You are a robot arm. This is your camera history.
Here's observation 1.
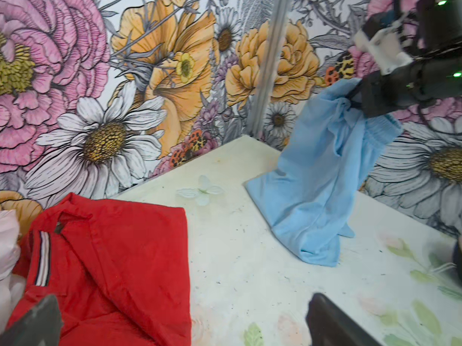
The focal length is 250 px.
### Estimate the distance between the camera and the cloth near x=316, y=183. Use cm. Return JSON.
{"answer_cm": 57.5}

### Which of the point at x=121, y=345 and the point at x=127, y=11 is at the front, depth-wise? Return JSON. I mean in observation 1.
{"answer": "point at x=121, y=345"}

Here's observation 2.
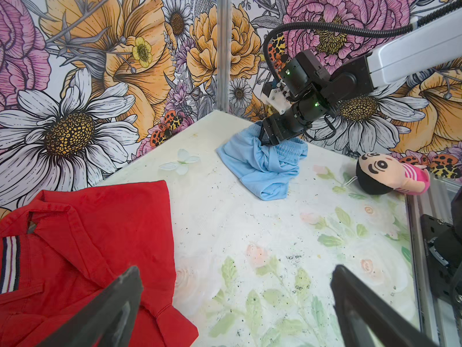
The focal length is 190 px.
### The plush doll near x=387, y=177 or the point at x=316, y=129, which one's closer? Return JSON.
{"answer": "plush doll near x=387, y=177"}

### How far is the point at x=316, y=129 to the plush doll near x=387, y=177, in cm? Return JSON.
{"answer_cm": 31.1}

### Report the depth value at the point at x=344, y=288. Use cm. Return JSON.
{"answer_cm": 8.4}

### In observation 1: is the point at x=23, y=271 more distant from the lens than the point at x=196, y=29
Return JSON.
{"answer": false}

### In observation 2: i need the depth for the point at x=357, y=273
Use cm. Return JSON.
{"answer_cm": 37.5}

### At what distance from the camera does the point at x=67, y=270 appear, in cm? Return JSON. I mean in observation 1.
{"answer_cm": 35.5}

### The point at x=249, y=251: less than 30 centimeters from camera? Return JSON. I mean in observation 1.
{"answer": false}

